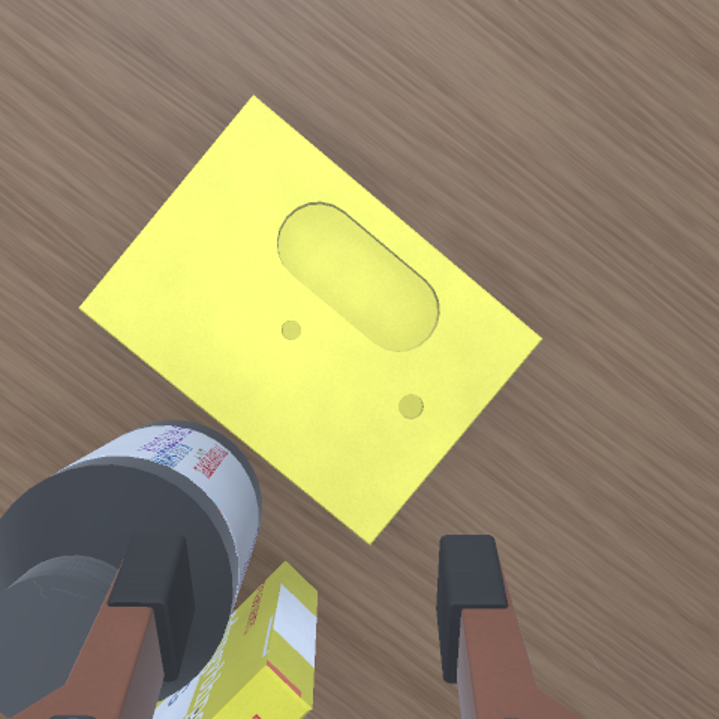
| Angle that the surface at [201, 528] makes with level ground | 55° |
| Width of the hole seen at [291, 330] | 0.006 m |
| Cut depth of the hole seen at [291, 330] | 0.004 m |
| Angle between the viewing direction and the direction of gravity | 4° |
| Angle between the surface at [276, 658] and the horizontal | 90° |
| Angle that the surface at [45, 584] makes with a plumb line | 89° |
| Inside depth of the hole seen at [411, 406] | 0.004 m |
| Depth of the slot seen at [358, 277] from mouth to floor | 0.007 m |
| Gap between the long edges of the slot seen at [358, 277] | 0.026 m |
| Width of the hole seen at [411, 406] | 0.008 m |
